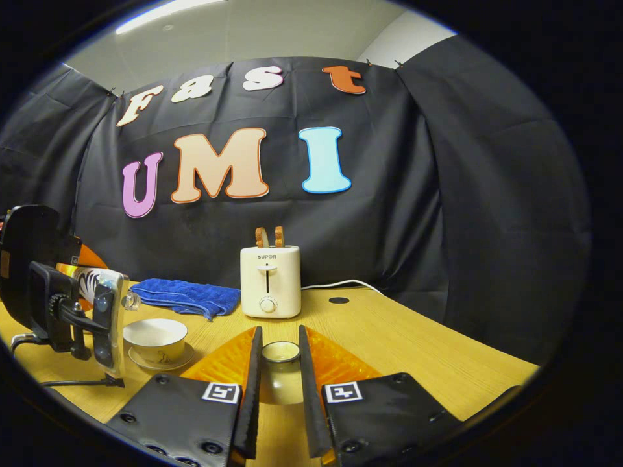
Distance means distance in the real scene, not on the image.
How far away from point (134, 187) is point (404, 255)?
1.174 m

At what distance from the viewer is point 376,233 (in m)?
0.682

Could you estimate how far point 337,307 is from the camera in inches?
19.10

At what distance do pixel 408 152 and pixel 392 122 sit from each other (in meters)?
0.163

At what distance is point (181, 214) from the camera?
671 mm

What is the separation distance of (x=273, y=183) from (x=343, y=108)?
1.615 ft

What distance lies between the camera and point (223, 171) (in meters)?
0.671

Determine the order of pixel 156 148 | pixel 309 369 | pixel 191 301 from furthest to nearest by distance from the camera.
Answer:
1. pixel 156 148
2. pixel 191 301
3. pixel 309 369

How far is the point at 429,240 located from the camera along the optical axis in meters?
0.670

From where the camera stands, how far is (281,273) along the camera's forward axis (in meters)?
0.396

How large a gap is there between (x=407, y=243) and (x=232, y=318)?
61.3 centimetres

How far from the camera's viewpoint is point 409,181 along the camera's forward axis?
68.5 centimetres

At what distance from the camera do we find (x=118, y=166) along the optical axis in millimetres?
654

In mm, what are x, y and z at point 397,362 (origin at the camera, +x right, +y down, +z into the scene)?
(126, 195, 215)

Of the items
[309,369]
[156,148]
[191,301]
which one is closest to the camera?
[309,369]

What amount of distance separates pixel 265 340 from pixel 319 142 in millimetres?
729

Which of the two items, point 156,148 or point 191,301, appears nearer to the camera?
point 191,301

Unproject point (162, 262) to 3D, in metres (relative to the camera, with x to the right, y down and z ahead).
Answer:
(-0.603, 0.134, 0.677)

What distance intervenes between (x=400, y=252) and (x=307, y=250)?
12.84 inches

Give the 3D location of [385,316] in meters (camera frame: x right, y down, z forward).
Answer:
(0.168, 0.200, 0.399)

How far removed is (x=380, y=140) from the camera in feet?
2.309

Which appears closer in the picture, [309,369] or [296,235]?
[309,369]
